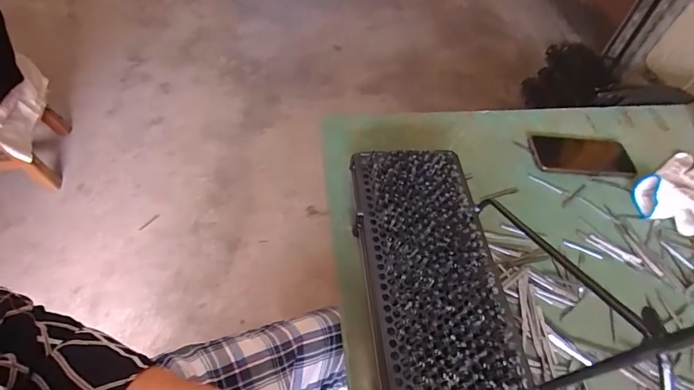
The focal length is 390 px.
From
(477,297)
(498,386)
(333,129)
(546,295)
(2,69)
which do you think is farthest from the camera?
(2,69)

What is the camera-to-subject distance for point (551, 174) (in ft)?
2.050

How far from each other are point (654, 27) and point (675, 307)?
3.672 feet

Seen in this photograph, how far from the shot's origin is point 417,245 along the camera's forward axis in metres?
0.444

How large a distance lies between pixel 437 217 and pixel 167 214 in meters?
1.050

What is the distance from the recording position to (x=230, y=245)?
116.0 cm

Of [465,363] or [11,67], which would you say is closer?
[465,363]

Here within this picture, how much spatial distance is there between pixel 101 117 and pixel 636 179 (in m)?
1.631

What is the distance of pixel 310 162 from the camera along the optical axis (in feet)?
4.725

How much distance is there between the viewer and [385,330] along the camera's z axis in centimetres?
39.8

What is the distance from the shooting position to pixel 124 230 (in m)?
1.196

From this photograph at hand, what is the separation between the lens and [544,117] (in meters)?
0.706

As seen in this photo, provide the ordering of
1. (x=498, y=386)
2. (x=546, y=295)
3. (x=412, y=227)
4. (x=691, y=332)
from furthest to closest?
(x=546, y=295) → (x=412, y=227) → (x=498, y=386) → (x=691, y=332)

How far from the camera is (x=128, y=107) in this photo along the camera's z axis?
4.787 ft

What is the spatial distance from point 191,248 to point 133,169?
1.785 ft

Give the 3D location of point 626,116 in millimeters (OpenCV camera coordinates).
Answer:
(522, -146, 733)

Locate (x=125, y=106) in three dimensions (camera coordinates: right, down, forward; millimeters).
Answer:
(-819, -326, 1454)

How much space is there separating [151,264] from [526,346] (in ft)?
3.404

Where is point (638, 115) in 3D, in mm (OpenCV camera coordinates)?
(548, -149, 738)

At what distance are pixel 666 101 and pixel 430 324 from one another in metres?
0.721

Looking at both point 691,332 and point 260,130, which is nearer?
point 691,332

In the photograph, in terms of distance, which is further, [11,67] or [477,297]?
[11,67]

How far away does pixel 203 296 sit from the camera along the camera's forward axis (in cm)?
108.2
